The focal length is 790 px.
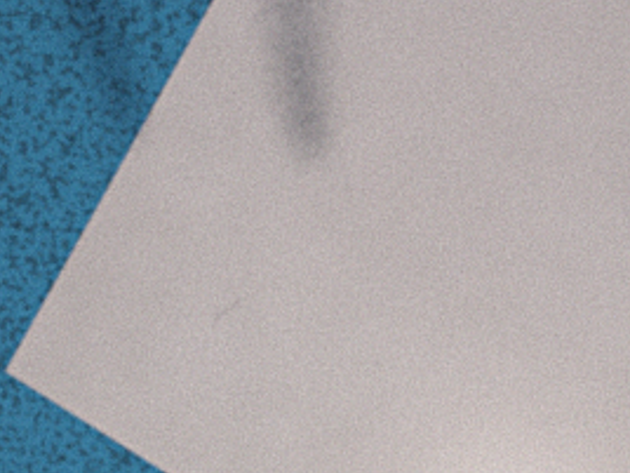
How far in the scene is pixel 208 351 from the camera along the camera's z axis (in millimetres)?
241

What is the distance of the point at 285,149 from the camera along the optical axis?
0.229m

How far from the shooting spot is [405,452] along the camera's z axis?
0.792 ft

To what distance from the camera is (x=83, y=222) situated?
23.8cm

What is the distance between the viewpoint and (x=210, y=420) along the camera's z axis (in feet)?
0.804
